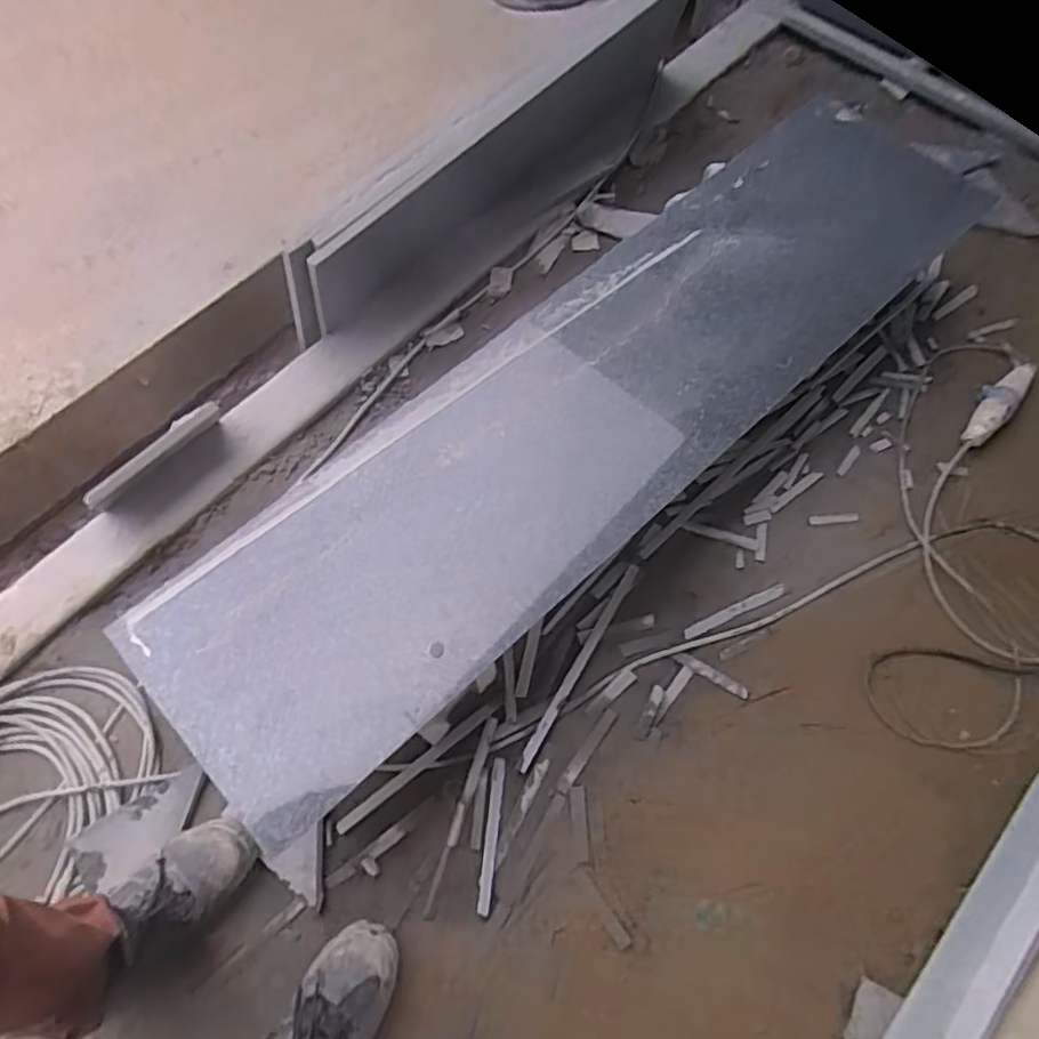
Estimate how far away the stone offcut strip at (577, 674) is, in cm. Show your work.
Edges: (637, 564), (520, 772)
Real size ≈ 37.6 cm
Size in the image = sqrt((637 - 520)^2 + (772 - 564)^2) = 239 px
Focal length ≈ 700 px
Depth = focal length * real size / size in the image = 700 * 37.6 / 239 = 110.1 cm
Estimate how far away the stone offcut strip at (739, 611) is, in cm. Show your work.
Edges: (684, 636), (784, 587)
Real size ≈ 18.2 cm
Size in the image = sqrt((784 - 684)^2 + (636 - 587)^2) = 111 px
Depth = focal length * real size / size in the image = 700 * 18.2 / 111 = 114.8 cm
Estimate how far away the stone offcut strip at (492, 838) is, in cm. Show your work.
Edges: (500, 758), (482, 918)
Real size ≈ 23.3 cm
Size in the image = sqrt((500 - 482)^2 + (918 - 758)^2) = 161 px
Depth = focal length * real size / size in the image = 700 * 23.3 / 161 = 101.3 cm
